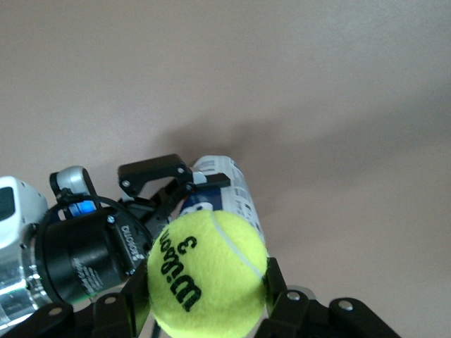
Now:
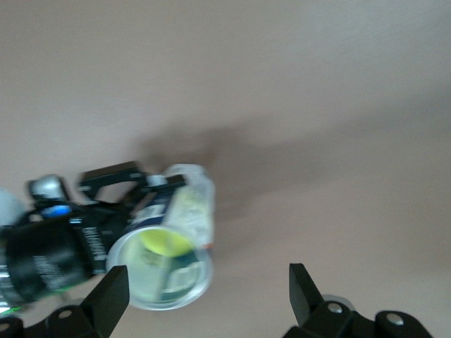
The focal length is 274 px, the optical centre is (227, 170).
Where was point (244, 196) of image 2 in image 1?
[272, 187]
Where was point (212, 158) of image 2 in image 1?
[236, 147]
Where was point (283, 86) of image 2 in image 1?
[313, 65]
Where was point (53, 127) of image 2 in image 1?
[69, 119]
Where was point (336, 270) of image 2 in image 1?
[373, 266]
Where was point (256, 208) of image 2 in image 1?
[284, 199]
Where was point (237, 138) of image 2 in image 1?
[263, 124]
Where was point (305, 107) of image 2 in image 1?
[338, 87]
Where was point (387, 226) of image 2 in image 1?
[430, 216]
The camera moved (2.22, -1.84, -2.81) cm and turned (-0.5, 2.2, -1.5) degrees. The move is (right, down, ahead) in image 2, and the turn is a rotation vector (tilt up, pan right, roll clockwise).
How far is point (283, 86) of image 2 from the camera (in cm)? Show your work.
In image 1: (313, 65)
Lens distortion: small
Corrected for the turn = (313, 65) rotated by (0.5, -2.2, 1.5) degrees = (305, 66)
Parallax in x = 305 - 283 = 22 px
Pixels from centre = 305 - 227 = 78 px
Depth = (focal length * move right - pixels from centre * move ahead) / parallax = (274 * 2.22 - 78 * (-2.81)) / 22 = (608.28 - (-219.18)) / 22 = 827.46 / 22 = 37.6 cm
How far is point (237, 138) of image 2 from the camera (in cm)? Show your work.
In image 1: (263, 124)
Lens distortion: small
Corrected for the turn = (263, 124) rotated by (0.5, -2.2, 1.5) degrees = (254, 123)
Parallax in x = 254 - 237 = 17 px
Pixels from centre = 254 - 227 = 27 px
Depth = (focal length * move right - pixels from centre * move ahead) / parallax = (274 * 2.22 - 27 * (-2.81)) / 17 = (608.28 - (-75.87)) / 17 = 684.15 / 17 = 40.2 cm
